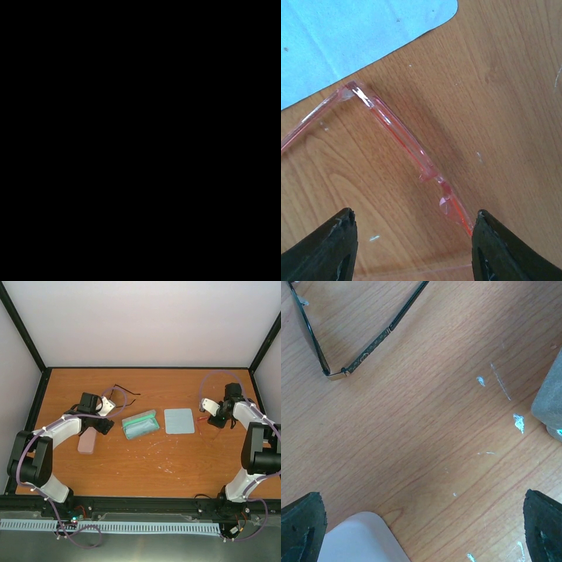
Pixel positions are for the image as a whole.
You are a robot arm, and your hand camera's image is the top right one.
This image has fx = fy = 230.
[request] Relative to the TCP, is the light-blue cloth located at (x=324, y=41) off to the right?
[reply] no
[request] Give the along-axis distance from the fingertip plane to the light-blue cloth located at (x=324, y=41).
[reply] That'd be 6.8 centimetres.
